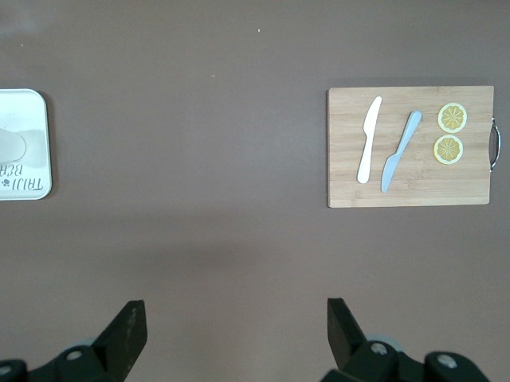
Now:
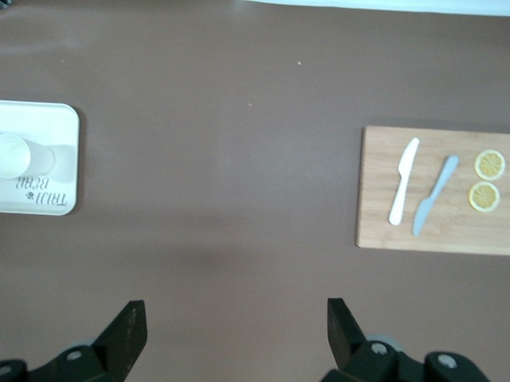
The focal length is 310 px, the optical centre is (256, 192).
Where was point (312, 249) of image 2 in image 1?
[286, 213]
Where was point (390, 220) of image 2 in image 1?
[358, 180]
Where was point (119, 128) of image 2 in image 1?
[87, 109]
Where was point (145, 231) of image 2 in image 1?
[122, 208]
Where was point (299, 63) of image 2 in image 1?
[258, 30]
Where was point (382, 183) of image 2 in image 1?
[349, 143]
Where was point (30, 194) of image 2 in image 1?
[6, 181]
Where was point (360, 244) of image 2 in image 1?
[331, 205]
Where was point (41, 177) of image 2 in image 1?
[15, 164]
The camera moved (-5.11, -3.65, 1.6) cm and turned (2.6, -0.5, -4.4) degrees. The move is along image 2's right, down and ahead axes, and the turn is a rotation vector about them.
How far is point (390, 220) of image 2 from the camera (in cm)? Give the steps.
Match in image 1: (358, 180)
Lens distortion: small
Corrected for the turn = (358, 180) rotated by (-2.6, 0.5, 4.4) degrees = (361, 202)
Disparity in x = 361 − 390 = -29 px
Pixels from centre = 361 − 256 = 105 px
Depth = (focal length × move right − pixels from centre × move ahead) ÷ disparity = (310 × (-5.11) − 105 × 1.6) ÷ (-29) = (-1584.1 − 168) ÷ (-29) = -1752.1 ÷ (-29) = 60.4 cm
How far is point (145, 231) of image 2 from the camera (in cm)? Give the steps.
Match in image 1: (122, 208)
Lens distortion: small
Corrected for the turn = (122, 208) rotated by (-2.6, 0.5, 4.4) degrees = (123, 212)
Disparity in x = 123 − 145 = -22 px
Pixels from centre = 123 − 256 = -133 px
Depth = (focal length × move right − pixels from centre × move ahead) ÷ disparity = (310 × (-5.11) − (-133) × 1.6) ÷ (-22) = (-1584.1 − (-212.8)) ÷ (-22) = -1371.3 ÷ (-22) = 62.3 cm
